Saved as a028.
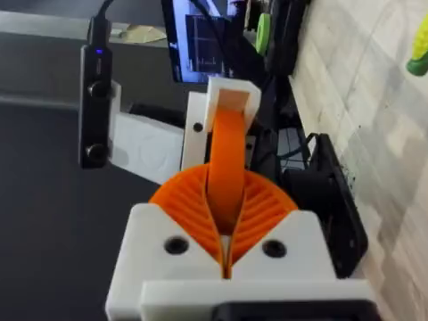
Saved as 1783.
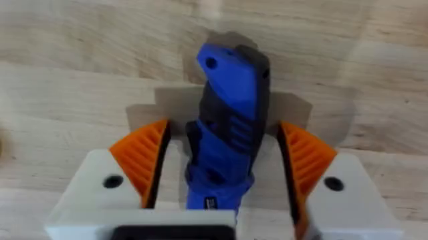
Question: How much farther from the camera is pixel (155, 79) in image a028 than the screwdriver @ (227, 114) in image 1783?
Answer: 309 cm

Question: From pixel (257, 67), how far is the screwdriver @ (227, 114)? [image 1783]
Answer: 3 cm

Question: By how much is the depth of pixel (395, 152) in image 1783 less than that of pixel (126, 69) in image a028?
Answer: 299 cm

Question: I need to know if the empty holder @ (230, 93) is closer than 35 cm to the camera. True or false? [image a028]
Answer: True

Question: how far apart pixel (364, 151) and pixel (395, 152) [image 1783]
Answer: 3 cm

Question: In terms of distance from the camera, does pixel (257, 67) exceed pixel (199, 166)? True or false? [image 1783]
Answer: False

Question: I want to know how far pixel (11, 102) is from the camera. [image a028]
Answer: 331 cm

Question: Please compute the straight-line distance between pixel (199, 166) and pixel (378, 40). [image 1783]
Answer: 15 cm

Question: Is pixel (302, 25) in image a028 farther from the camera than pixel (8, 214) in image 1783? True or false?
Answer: True

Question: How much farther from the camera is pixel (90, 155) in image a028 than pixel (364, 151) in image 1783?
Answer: 13 cm

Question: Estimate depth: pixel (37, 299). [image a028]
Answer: 183 cm

